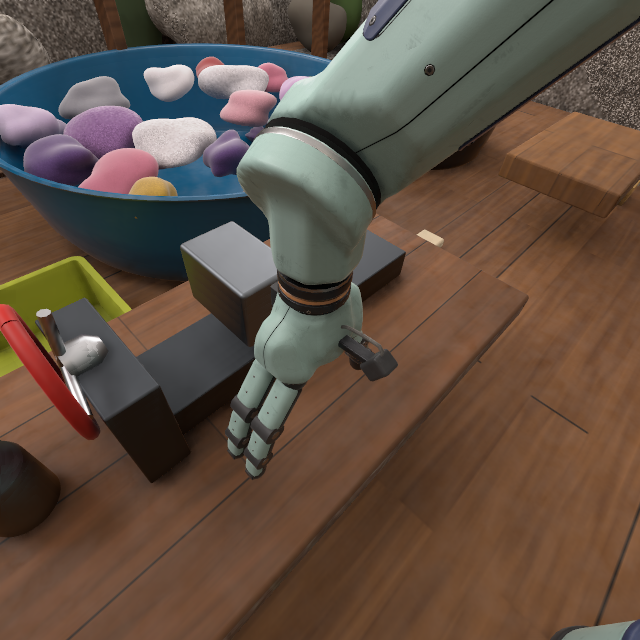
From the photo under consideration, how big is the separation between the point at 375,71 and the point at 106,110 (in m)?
1.305

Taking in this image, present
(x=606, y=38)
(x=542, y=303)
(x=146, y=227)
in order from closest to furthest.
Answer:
(x=606, y=38), (x=146, y=227), (x=542, y=303)

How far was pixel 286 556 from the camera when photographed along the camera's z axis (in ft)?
1.470

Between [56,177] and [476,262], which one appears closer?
[56,177]

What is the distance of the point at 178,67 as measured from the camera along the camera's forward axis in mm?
1451

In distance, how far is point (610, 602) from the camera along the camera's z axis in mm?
685

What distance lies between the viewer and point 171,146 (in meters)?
1.094

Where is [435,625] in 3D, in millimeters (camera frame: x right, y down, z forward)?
(196, 518, 650)

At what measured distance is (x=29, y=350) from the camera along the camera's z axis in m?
0.332

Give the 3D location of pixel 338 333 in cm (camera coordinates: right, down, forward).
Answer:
(1.5, 1.1, 31.9)

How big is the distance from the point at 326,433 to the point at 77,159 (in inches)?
38.67

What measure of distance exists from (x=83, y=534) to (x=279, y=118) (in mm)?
506

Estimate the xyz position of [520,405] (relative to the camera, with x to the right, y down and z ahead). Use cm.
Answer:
(49.7, 21.2, 95.1)

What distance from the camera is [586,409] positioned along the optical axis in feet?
3.126

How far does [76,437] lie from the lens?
0.531m

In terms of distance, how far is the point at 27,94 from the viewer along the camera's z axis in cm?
134.2

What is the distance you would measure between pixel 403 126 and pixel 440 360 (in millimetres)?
533

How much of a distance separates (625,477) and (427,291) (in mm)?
611

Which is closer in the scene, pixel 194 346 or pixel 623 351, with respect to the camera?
pixel 194 346

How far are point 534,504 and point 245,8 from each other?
301.1 centimetres

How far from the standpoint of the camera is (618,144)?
133.1 centimetres

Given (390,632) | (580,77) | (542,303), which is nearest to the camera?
(390,632)

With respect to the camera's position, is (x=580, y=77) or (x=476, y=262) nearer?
(x=476, y=262)
